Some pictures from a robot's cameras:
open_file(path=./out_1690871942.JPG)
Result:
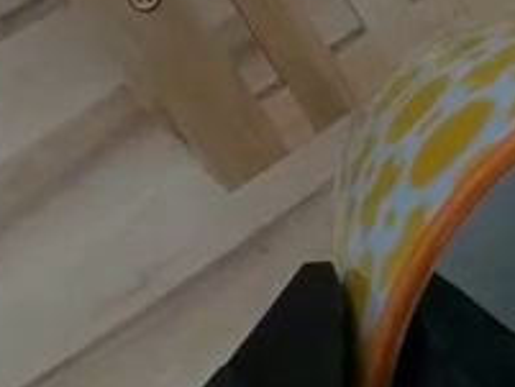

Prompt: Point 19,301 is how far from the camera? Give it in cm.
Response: 38.8 cm

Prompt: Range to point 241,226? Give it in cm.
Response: 40.7 cm

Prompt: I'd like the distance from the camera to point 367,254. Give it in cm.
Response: 10.0 cm

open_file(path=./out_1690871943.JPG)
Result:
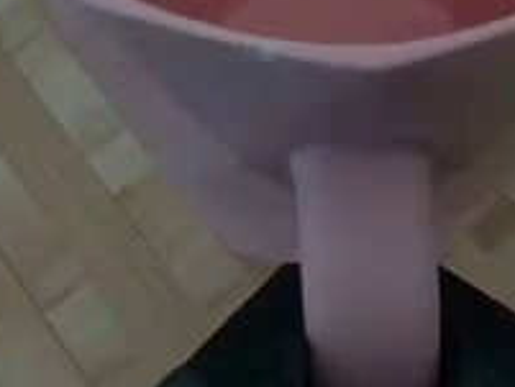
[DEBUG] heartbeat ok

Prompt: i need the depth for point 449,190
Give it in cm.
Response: 10.1 cm

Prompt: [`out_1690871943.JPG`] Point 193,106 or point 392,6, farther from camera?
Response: Point 392,6

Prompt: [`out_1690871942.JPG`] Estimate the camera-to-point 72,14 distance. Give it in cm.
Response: 36.9 cm

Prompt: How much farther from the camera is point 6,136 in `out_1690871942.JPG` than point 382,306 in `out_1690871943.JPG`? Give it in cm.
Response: 28.8 cm

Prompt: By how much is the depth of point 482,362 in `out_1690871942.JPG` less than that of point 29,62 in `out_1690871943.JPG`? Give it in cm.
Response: 12.6 cm

